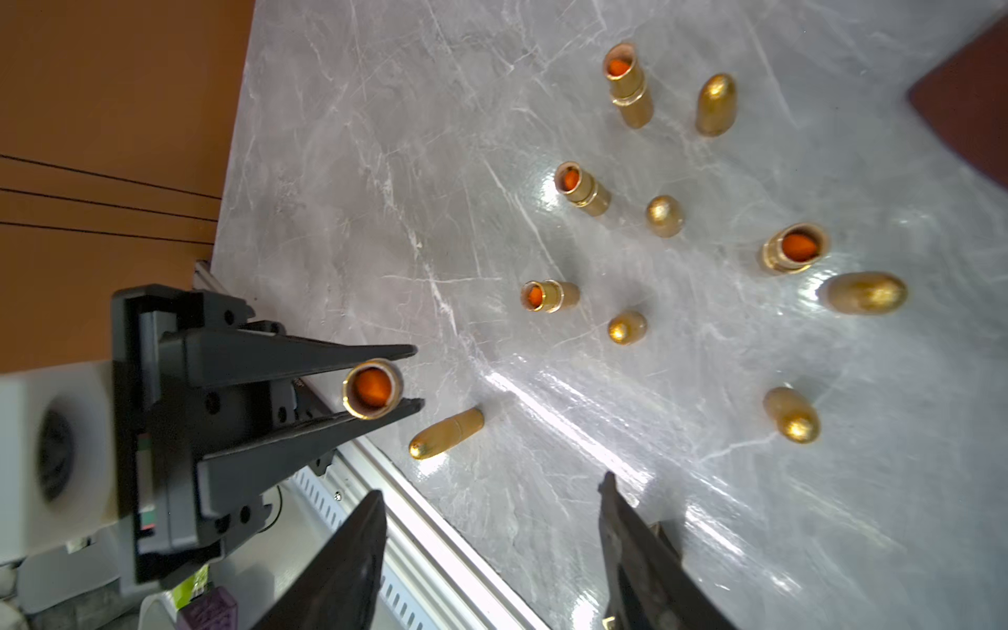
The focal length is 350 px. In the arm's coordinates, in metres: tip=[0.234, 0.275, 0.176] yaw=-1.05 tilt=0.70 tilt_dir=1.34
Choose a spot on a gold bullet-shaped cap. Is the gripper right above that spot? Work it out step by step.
Gold bullet-shaped cap: at (719, 95)
Where the gripper would land: (624, 389)
Gap right in the image ~ 0.051 m
Gap up in the image ~ 0.148 m
Image right, in the arm's axes = (cos(yaw), sin(yaw)) = (cos(-1.05), sin(-1.05)) = (0.498, -0.867)
Image up, in the arm's axes = (-sin(yaw), cos(yaw)) = (0.867, 0.498)
Move = gap right * image right + gap up * image up = 0.051 * (0.498, -0.867) + 0.148 * (0.867, 0.498) = (0.154, 0.029) m
Goal = tip + move = (0.234, 0.275) + (0.154, 0.029) = (0.388, 0.304) m
Distance to move = sqrt(0.154**2 + 0.029**2) = 0.157 m
Lined up (within 0.02 m)? 0.157 >= 0.02, so no
